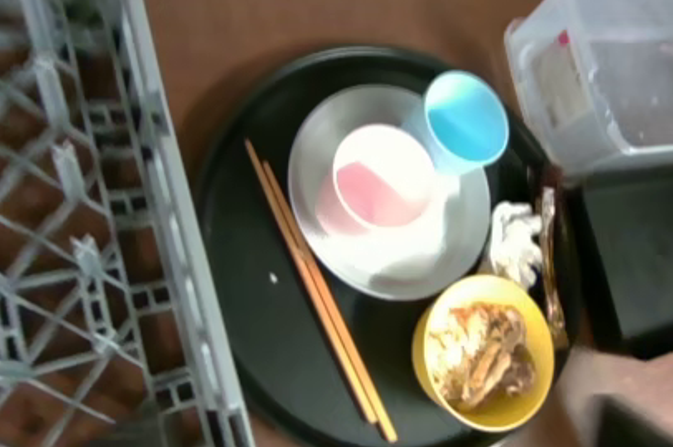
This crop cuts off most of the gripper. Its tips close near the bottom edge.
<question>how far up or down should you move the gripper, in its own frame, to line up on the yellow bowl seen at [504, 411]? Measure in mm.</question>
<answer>down by 245</answer>
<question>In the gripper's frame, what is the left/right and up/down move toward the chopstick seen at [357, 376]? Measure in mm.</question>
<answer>left by 19; down by 210</answer>
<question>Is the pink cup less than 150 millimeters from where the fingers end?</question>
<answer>No.</answer>
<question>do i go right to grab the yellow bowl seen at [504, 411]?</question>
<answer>Yes.</answer>
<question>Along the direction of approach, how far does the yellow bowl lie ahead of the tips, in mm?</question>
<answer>256</answer>
